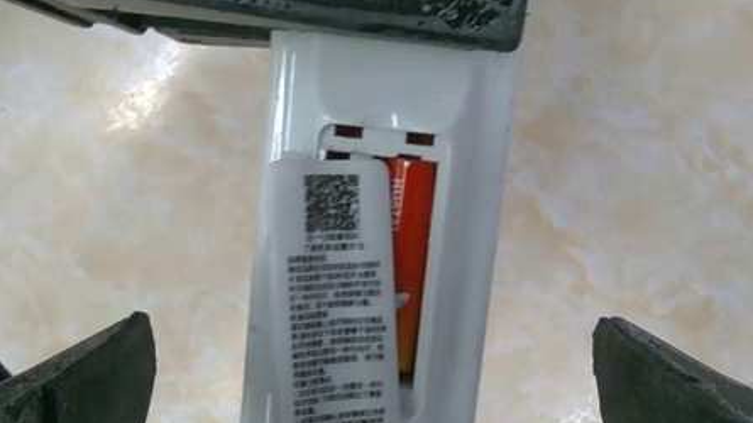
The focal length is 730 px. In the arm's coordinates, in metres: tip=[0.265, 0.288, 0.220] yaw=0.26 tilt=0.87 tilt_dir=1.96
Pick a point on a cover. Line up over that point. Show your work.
Cover: pixel (330, 312)
Where the gripper would land: (371, 332)
Error right in the picture ≈ -0.007 m
Error up in the picture ≈ 0.006 m
Picture right, in the arm's axes = (cos(yaw), sin(yaw)) = (cos(0.26), sin(0.26)) = (0.966, 0.257)
Picture up, in the arm's axes = (-sin(yaw), cos(yaw)) = (-0.257, 0.966)
Move = error right × picture right + error up × picture up = -0.007 × (0.966, 0.257) + 0.006 × (-0.257, 0.966) = (-0.008, 0.004) m
New position = tip + move = (0.265, 0.288) + (-0.008, 0.004) = (0.257, 0.292) m
Distance to move = √((-0.008)² + 0.004²) = 0.009 m
Lined up to begin with (within 0.02 m)? 0.009 < 0.02, so yes
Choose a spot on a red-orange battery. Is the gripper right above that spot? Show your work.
Red-orange battery: pixel (406, 264)
Where the gripper would land: (371, 332)
Error right in the picture ≈ 0.007 m
Error up in the picture ≈ 0.015 m
Picture right, in the arm's axes = (cos(yaw), sin(yaw)) = (cos(0.26), sin(0.26)) = (0.966, 0.257)
Picture up, in the arm's axes = (-sin(yaw), cos(yaw)) = (-0.257, 0.966)
Move = error right × picture right + error up × picture up = 0.007 × (0.966, 0.257) + 0.015 × (-0.257, 0.966) = (0.003, 0.016) m
New position = tip + move = (0.265, 0.288) + (0.003, 0.016) = (0.268, 0.304) m
Distance to move = √(0.003² + 0.016²) = 0.016 m
Lined up (within 0.02 m)? 0.016 < 0.02, so yes
